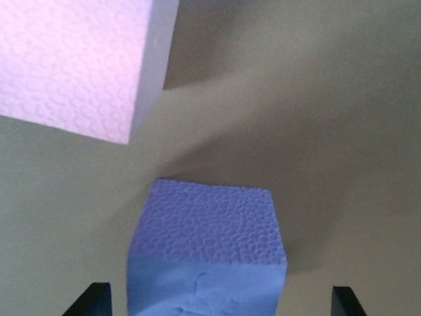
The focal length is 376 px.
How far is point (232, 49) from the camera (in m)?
0.16
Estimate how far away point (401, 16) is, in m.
0.16
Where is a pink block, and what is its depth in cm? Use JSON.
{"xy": [49, 25], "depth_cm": 9.6}
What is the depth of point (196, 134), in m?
0.18
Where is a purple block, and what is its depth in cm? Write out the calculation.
Position in the image: (204, 286)
Opposite edges: (126, 271), (285, 279)
Size in pixels = √((285 - 126)² + (279 - 271)²) = 159 px
Actual size ≈ 6.0 cm
Distance from the camera = focal length · actual size / size in pixels = 376 · 6.0 / 159 = 14.2 cm
